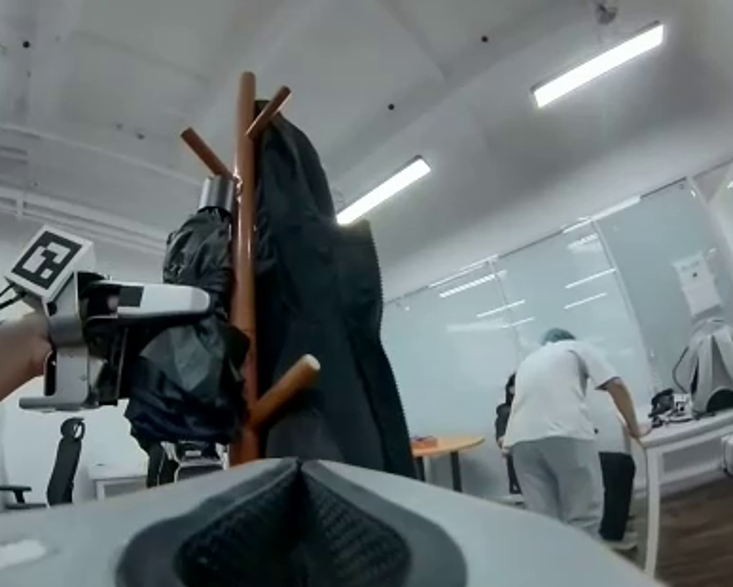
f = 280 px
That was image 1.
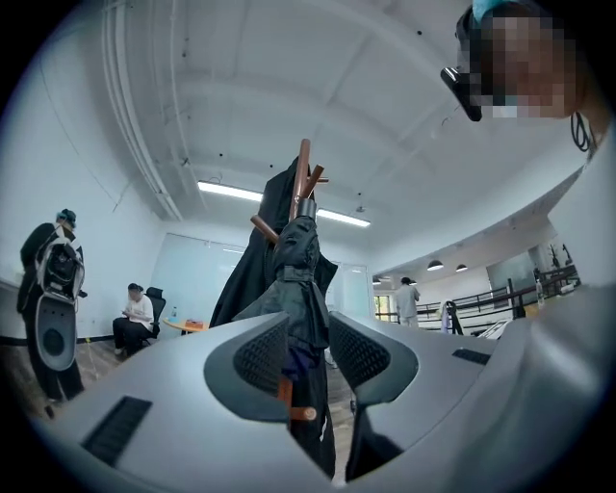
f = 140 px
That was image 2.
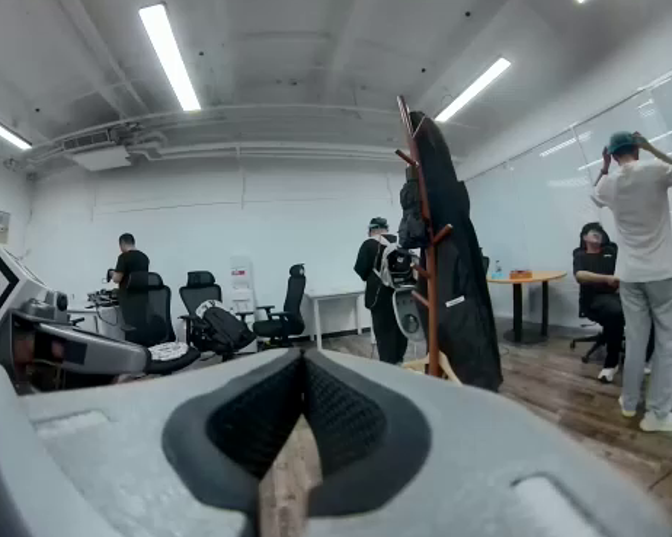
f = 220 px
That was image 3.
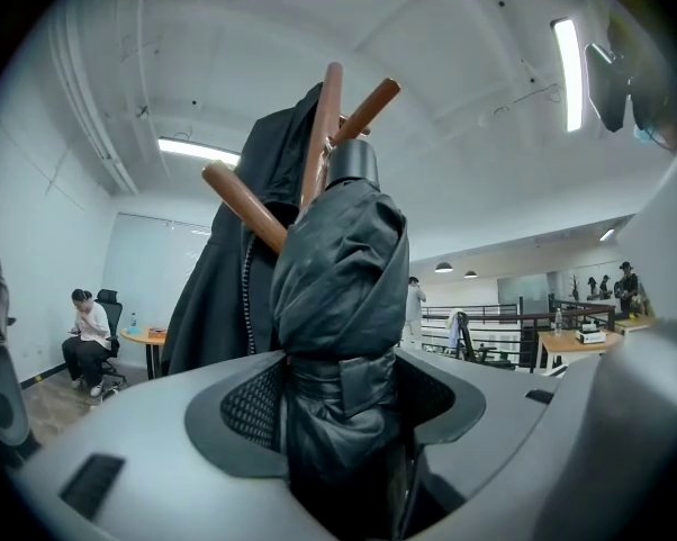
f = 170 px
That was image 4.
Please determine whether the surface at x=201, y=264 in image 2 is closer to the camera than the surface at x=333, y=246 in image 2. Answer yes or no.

yes

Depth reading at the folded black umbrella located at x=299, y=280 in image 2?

19 cm

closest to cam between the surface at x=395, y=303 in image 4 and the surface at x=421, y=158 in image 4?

the surface at x=395, y=303 in image 4

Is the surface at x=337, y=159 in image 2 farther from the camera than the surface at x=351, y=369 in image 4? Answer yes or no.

yes

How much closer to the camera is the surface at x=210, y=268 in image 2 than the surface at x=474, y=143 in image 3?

58 cm

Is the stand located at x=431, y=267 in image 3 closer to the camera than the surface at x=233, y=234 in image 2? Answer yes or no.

yes

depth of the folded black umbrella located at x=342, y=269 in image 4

8 cm

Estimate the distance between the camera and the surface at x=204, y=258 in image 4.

18 cm

